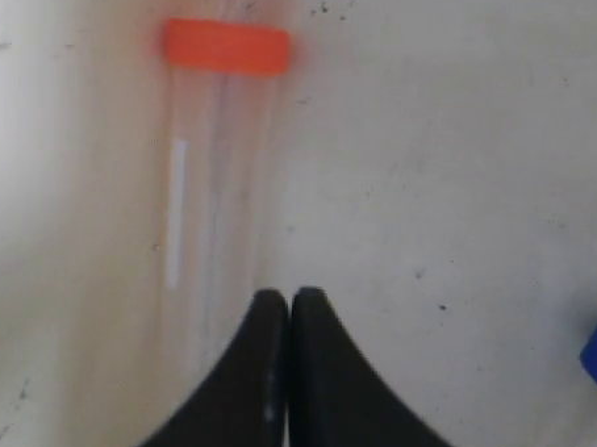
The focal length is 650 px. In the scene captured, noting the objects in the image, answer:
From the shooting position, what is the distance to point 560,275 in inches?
7.09

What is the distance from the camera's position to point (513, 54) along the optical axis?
0.559 feet

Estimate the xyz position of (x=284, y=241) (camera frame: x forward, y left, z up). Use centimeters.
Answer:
(20.0, 0.4, -0.5)

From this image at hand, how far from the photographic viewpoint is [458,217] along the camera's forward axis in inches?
7.25

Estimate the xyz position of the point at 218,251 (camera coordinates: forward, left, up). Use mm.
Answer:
(207, 25, -9)

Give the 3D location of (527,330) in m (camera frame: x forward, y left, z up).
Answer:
(0.185, -0.064, -0.029)

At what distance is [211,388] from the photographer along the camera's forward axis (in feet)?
0.281

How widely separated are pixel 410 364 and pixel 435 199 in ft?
0.165

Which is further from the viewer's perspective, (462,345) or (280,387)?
(462,345)

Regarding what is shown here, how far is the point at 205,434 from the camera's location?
75 mm

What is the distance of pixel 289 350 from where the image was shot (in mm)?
102

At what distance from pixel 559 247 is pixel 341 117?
0.228 feet

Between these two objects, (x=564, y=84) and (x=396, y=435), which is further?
(x=564, y=84)

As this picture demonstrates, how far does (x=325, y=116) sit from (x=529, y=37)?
59mm

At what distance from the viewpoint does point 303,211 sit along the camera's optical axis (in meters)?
0.196

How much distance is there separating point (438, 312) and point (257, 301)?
3.65 inches

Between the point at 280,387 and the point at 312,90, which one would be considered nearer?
the point at 280,387

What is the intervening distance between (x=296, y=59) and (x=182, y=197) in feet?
0.187

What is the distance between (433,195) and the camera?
0.185 m

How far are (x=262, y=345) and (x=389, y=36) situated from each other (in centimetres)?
11.1

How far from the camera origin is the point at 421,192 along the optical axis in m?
0.185
